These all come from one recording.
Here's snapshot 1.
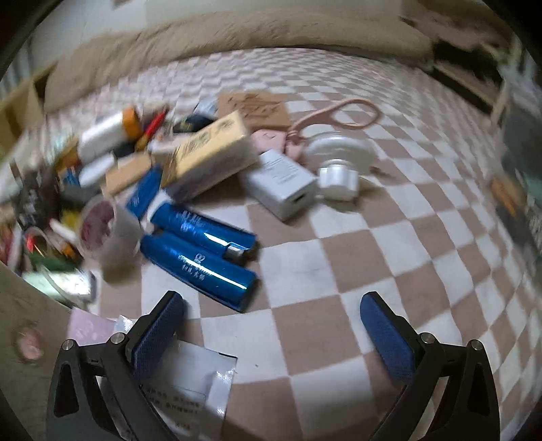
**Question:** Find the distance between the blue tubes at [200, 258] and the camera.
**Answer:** 0.112 meters

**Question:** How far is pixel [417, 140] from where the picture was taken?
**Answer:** 0.213 meters

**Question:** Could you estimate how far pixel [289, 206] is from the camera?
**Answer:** 0.131 meters

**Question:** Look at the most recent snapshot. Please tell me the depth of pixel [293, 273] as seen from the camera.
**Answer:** 0.118 meters

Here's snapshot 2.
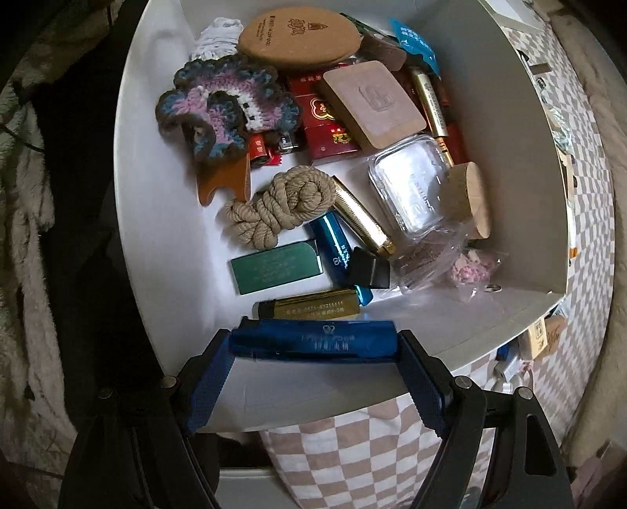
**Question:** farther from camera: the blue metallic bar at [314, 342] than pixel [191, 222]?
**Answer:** No

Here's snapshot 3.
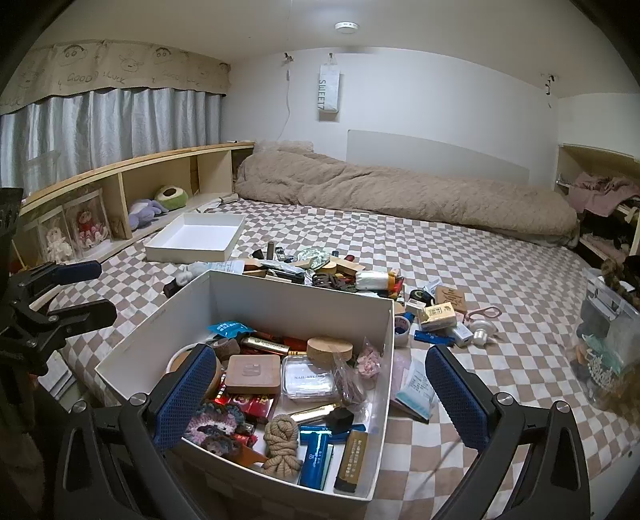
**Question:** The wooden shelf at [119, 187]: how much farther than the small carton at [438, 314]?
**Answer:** 0.149 meters

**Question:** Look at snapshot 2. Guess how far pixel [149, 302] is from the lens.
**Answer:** 0.079 meters

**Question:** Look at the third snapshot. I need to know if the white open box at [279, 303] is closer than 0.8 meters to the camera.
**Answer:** Yes

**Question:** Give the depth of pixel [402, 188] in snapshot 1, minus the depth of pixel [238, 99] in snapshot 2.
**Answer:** 0.028 meters

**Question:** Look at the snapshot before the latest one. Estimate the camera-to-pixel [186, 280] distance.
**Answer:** 0.122 meters

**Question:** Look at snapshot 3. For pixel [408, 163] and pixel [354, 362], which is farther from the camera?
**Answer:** Pixel [408, 163]

